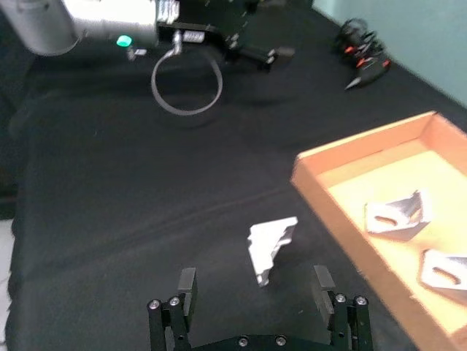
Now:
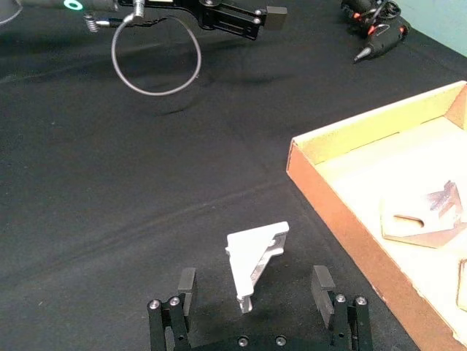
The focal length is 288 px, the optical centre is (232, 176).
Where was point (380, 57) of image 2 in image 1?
[367, 85]
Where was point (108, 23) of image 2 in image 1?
[145, 51]
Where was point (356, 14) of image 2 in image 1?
[348, 48]
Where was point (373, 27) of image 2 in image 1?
[361, 60]
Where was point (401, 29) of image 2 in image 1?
[385, 63]
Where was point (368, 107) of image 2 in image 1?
[357, 128]
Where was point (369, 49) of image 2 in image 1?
[358, 79]
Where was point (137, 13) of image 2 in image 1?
[176, 51]
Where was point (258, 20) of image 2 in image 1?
[271, 60]
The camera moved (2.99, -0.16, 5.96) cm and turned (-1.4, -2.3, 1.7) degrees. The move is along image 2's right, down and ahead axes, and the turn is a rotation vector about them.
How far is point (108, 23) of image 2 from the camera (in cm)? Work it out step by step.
Match in image 1: (145, 51)
Lens distortion: small
Corrected for the turn = (145, 51) rotated by (1.4, 2.3, -1.7) degrees = (153, 47)
Disparity in x = 153 - 108 = 45 px
Pixels from centre = 153 - 232 = -79 px
Depth = (focal length × move right - pixels from centre × move ahead) / disparity = (288 × 2.99 - (-79) × 5.96) / 45 = (861.12 - (-470.84)) / 45 = 1331.96 / 45 = 29.6 cm
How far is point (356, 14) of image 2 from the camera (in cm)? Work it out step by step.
Match in image 1: (348, 48)
Lens distortion: small
Corrected for the turn = (348, 48) rotated by (1.4, 2.3, -1.7) degrees = (359, 34)
Disparity in y = 34 - 14 = 20 px
Pixels from centre = 34 - 176 = -142 px
Depth = (focal length × move down - pixels from centre × move ahead) / disparity = (288 × (-0.16) - (-142) × 5.96) / 20 = (-46.08 - (-846.32)) / 20 = 800.24 / 20 = 40.0 cm
